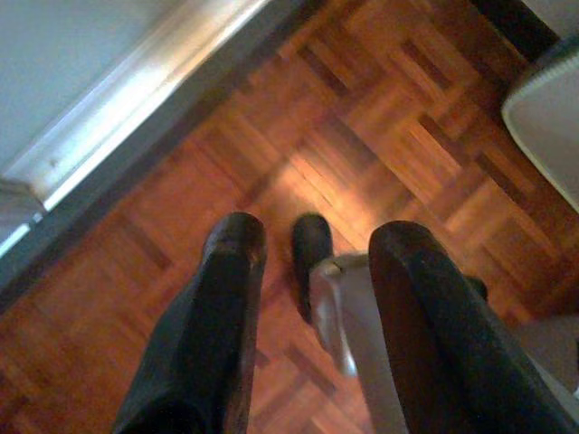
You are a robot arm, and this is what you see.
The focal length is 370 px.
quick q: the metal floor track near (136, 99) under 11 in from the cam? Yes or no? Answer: No.
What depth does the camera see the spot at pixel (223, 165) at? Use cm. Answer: About 63.9 cm.
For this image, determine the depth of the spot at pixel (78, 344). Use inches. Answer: About 24.3 in.
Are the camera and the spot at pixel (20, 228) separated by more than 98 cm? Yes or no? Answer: No.
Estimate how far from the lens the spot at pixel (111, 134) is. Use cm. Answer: About 53.5 cm.
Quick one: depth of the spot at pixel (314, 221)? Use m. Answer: About 0.633 m.
